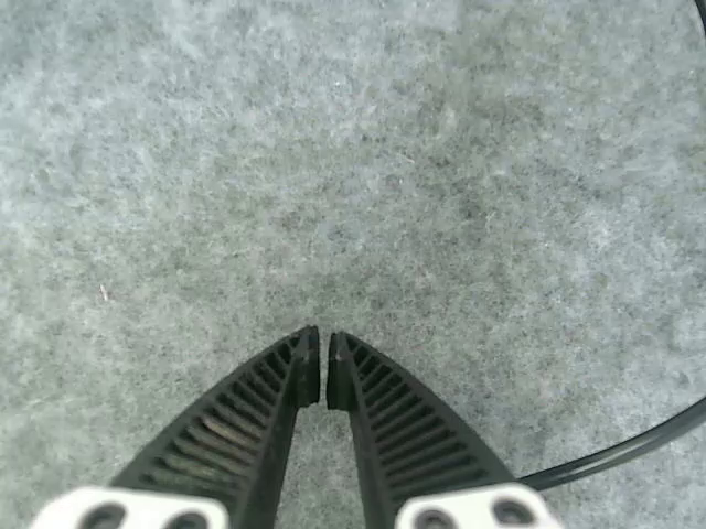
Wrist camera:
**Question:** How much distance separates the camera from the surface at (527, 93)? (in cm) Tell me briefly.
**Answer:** Roughly 14.6 cm.

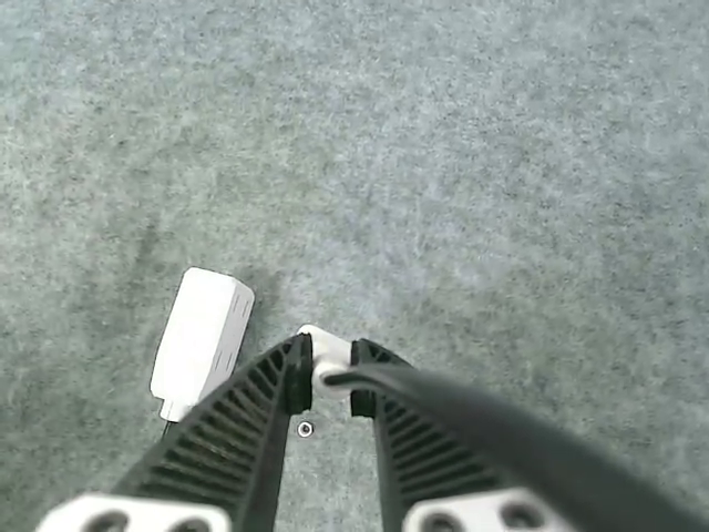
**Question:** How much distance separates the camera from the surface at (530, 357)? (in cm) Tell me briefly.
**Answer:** Roughly 20.4 cm.

